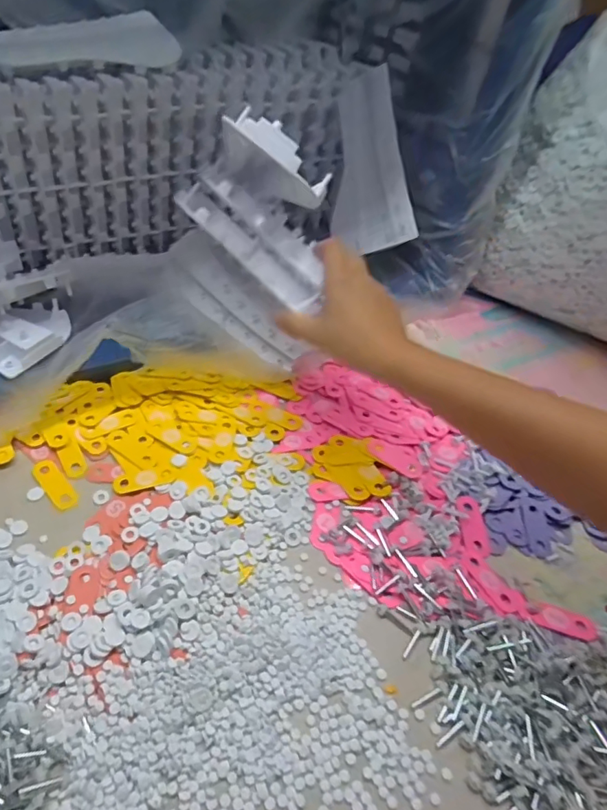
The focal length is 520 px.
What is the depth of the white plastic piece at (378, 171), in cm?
71.2
